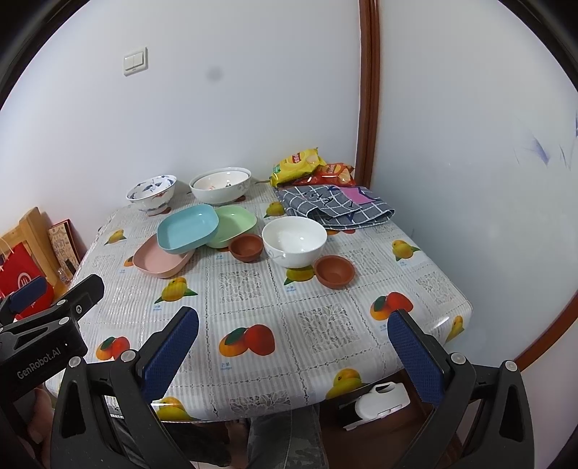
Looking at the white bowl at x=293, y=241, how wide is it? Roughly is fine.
approx. 12 centimetres
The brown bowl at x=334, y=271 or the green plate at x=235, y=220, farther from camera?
the green plate
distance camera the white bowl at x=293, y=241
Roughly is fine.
approx. 46 centimetres
